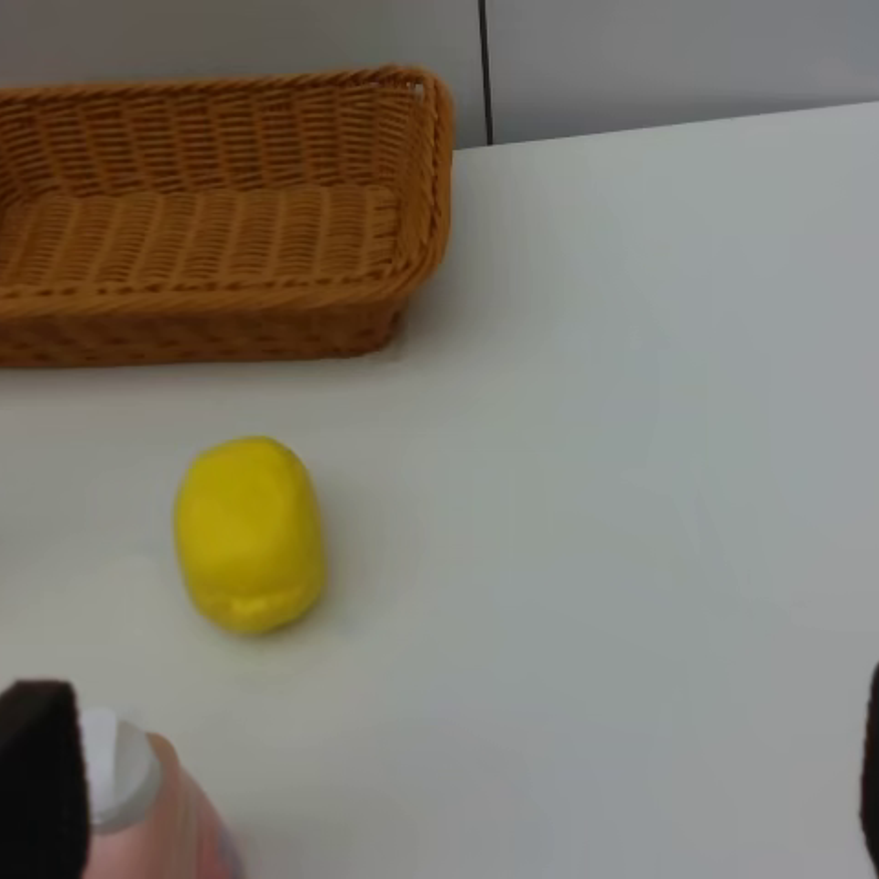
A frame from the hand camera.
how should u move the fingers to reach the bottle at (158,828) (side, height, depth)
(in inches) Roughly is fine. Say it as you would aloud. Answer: three inches left, six inches down and six inches forward
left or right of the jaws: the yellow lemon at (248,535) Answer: left
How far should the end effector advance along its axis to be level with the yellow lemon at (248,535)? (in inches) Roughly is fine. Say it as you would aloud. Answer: eleven inches
